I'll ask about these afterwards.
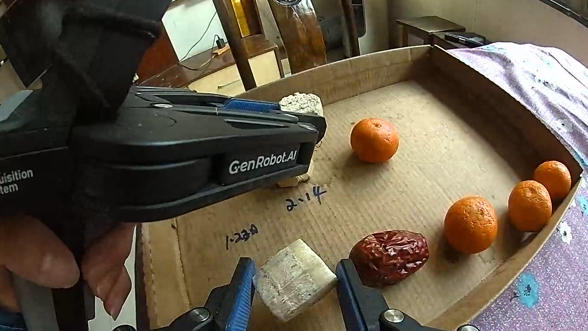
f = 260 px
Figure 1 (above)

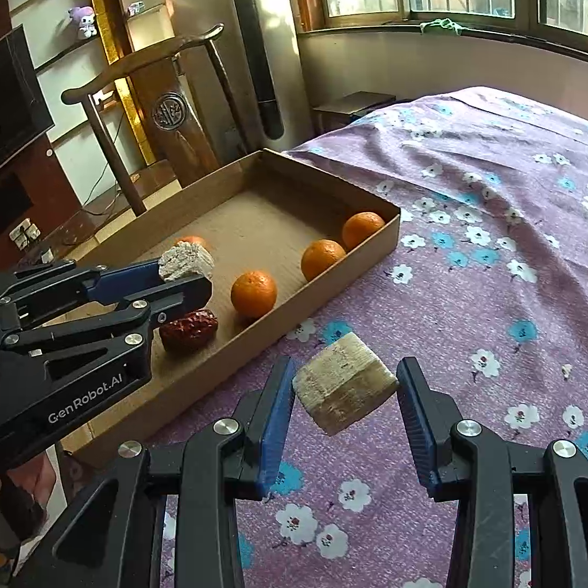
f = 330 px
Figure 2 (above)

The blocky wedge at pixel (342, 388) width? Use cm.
Approximately 3.0 centimetres
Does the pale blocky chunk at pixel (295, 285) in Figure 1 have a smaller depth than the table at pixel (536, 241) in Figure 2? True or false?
True
